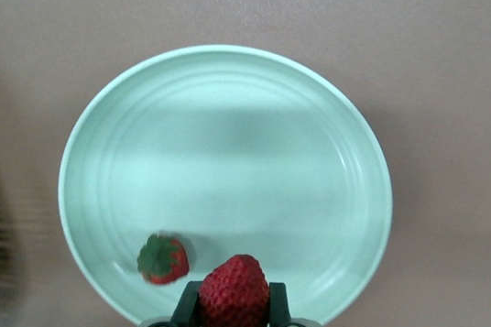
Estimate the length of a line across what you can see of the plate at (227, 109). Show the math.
Physical size ≈ 19.1 cm
Edges: (59, 183), (390, 185)
Size in pixels = √((390 - 59)² + (185 - 183)²) = 331 px
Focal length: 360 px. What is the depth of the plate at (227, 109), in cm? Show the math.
Distance = focal length × physical size / size in pixels = 360 × 19.1 / 331 = 20.8 cm
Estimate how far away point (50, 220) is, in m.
0.242
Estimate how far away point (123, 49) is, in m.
0.206
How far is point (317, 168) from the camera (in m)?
0.220
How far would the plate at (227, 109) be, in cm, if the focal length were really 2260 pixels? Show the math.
Distance = focal length × physical size / size in pixels = 2260 × 19.1 / 331 = 130.4 cm
